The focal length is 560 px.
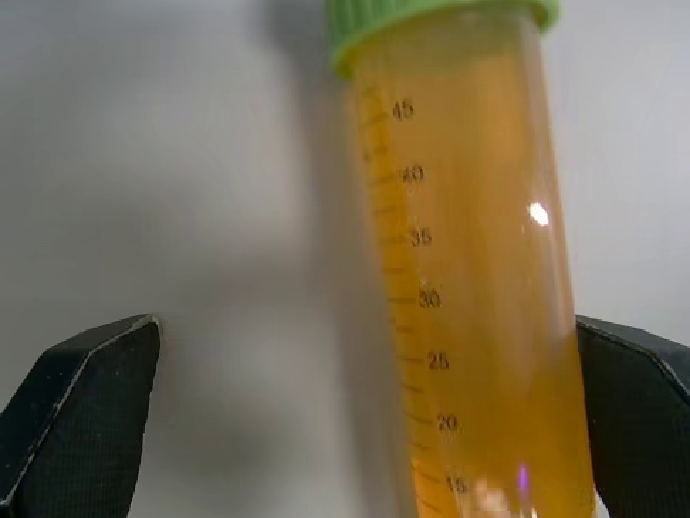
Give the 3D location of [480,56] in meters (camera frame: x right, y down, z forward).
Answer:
(0.019, -0.029, 0.084)

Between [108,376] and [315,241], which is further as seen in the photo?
[315,241]

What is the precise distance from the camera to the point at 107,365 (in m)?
0.07

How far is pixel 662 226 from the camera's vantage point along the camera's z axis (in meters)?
0.11

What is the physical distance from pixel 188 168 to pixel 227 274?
2.1cm

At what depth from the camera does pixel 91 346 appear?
0.07 metres

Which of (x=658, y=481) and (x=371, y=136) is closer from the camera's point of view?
(x=658, y=481)

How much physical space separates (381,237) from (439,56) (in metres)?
0.03

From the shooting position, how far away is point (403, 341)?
0.303 feet

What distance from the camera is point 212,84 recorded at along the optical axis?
0.344ft

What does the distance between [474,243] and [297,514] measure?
0.200 ft

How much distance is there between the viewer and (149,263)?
4.05 inches

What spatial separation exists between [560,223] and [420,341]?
28 mm

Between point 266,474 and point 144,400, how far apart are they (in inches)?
1.17

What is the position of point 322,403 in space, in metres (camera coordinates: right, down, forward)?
(-0.004, 0.027, 0.105)

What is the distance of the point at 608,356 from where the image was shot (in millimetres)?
84

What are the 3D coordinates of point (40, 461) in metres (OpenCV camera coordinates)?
(-0.033, 0.022, 0.057)

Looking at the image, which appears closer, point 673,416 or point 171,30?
point 673,416

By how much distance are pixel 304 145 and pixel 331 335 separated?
3.6cm

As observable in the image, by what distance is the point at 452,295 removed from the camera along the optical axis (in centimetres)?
8.7

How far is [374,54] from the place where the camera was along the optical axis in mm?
90
